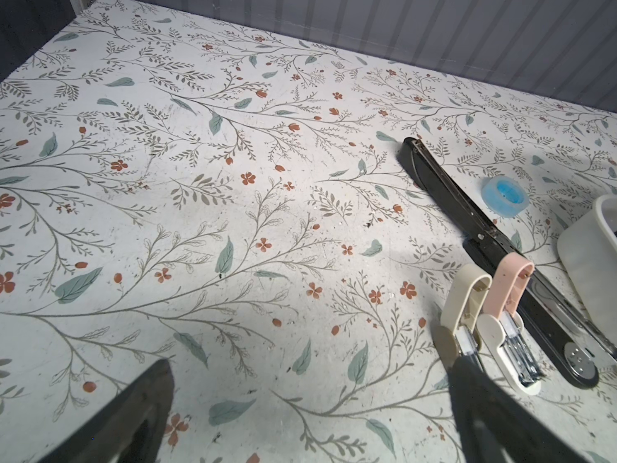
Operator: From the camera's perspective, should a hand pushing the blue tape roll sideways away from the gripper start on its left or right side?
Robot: Left.
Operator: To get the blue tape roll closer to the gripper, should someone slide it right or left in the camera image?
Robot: Left.
